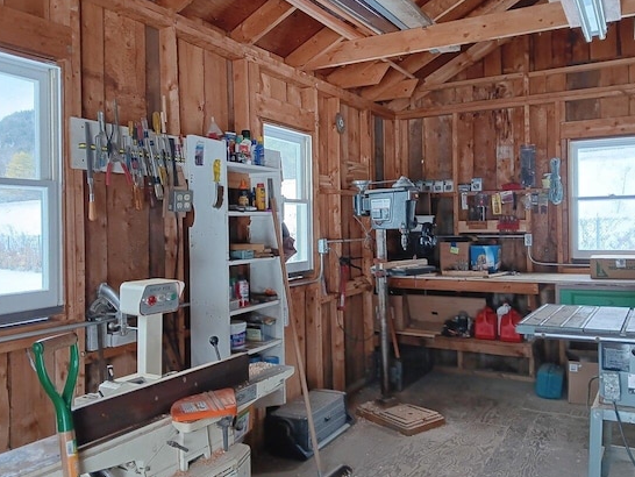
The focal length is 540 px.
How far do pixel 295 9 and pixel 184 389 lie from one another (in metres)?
2.63

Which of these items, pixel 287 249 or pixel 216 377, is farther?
pixel 287 249

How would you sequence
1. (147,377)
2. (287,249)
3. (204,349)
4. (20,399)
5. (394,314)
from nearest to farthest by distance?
1. (147,377)
2. (20,399)
3. (204,349)
4. (287,249)
5. (394,314)

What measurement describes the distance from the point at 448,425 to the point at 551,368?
3.93 ft

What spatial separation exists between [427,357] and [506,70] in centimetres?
277

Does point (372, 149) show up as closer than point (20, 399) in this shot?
No

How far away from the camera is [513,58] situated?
16.4 ft

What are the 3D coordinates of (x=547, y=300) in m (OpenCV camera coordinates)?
(1.98, 0.54, 4.77)

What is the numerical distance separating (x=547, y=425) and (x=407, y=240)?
1.96m

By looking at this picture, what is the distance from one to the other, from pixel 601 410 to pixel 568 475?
826 millimetres

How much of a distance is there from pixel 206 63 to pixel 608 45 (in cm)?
351

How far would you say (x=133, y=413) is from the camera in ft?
5.08

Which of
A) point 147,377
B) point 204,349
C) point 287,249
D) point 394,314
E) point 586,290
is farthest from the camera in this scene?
point 394,314

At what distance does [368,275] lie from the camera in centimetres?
489

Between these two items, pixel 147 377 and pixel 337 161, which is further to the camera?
pixel 337 161

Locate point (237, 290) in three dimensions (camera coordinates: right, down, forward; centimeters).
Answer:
(-44, 29, 300)

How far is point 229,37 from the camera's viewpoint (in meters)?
3.23

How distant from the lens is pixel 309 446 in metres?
3.31

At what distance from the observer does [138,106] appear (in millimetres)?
2662

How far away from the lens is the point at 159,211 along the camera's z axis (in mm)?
2773

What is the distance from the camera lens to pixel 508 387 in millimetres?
4685

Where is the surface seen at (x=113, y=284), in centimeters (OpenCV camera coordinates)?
(-97, 22, 255)

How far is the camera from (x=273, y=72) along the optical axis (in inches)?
144
